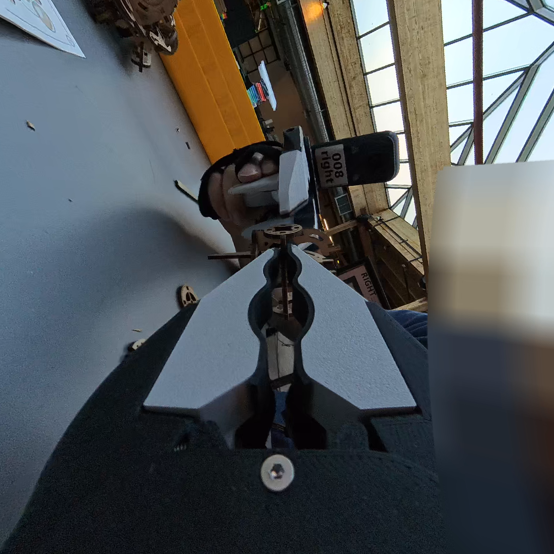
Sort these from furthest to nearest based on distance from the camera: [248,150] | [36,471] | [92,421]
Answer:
[248,150], [36,471], [92,421]

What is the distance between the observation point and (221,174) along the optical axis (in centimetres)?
25.0

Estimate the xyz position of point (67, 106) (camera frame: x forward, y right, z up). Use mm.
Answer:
(172, -123, 101)

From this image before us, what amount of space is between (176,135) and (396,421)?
1.306 ft

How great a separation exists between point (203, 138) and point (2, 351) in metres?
0.458

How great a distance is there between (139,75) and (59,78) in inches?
6.72

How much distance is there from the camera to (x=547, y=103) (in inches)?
188.38

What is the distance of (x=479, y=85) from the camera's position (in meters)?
3.783

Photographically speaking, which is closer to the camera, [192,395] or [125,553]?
[125,553]

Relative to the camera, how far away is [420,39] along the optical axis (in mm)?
3562

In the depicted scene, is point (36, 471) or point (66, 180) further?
point (66, 180)

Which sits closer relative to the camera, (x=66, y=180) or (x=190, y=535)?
(x=190, y=535)

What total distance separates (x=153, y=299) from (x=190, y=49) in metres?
0.416

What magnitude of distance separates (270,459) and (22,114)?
183 millimetres

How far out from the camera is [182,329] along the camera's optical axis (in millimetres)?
87

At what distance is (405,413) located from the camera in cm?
6.3

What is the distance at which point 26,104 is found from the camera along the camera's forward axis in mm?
142

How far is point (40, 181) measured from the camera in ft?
0.436

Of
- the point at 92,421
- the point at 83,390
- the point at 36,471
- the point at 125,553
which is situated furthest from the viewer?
the point at 83,390

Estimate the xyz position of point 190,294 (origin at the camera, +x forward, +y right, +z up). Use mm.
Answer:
(234, -70, -14)

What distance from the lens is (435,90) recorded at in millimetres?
3876

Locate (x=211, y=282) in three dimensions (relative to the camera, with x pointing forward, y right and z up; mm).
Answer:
(294, -66, -5)

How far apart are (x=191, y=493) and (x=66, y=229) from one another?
0.448 ft
